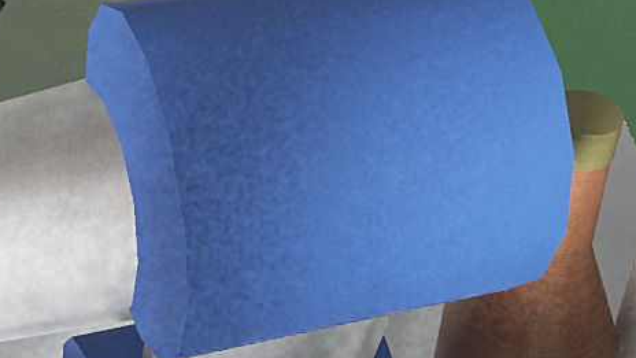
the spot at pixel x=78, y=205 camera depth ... 42 cm.
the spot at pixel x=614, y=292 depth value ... 93 cm.
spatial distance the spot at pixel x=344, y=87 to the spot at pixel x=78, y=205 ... 9 cm.
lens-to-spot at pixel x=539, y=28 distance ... 41 cm.
